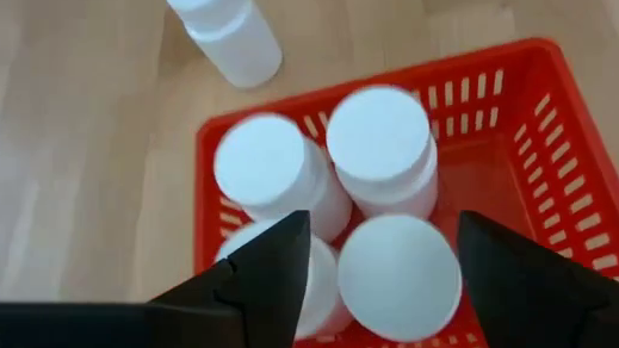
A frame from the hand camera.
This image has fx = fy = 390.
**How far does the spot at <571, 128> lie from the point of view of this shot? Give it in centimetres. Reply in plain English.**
The camera sees the spot at <571, 128> at a depth of 12.9 cm.

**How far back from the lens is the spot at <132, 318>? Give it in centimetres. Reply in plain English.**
In this image, the depth of the spot at <132, 318> is roughly 3.7 cm.

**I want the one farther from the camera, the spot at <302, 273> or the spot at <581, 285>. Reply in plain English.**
Of the spot at <302, 273> and the spot at <581, 285>, the one sitting further away is the spot at <302, 273>.

